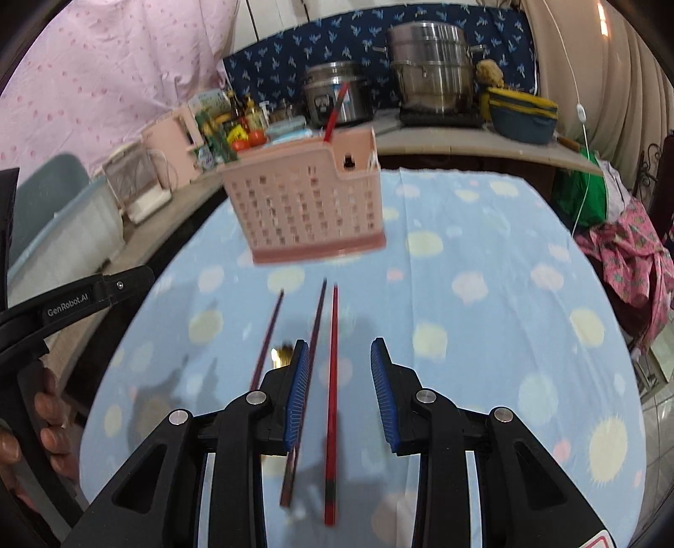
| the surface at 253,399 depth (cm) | 7.4 |
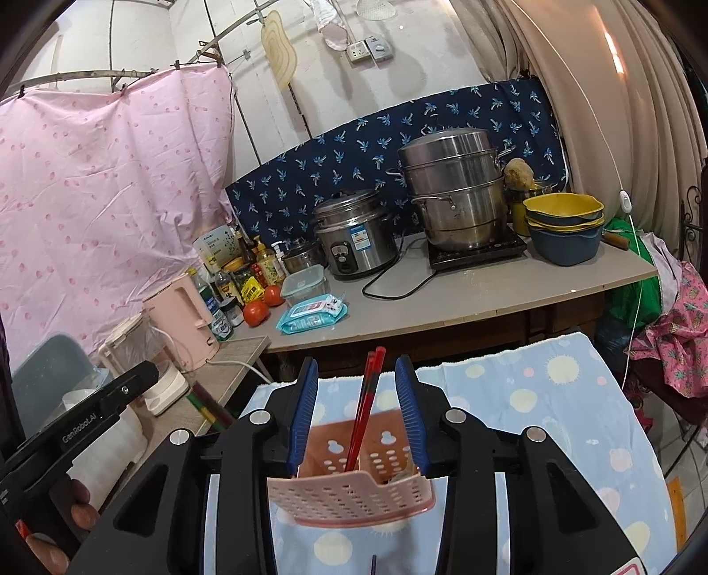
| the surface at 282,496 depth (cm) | 22.3 |
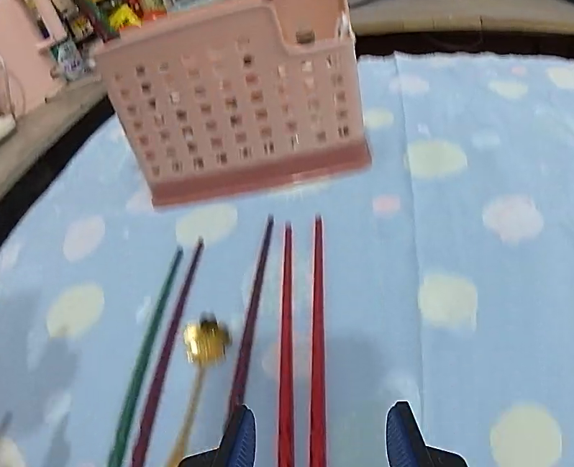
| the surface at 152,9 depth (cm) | 103.4 |
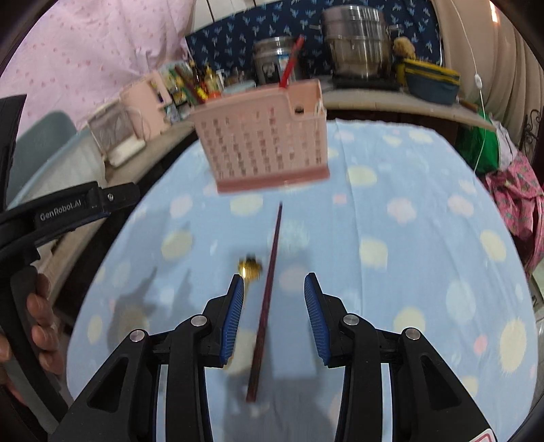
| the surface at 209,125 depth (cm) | 25.2 |
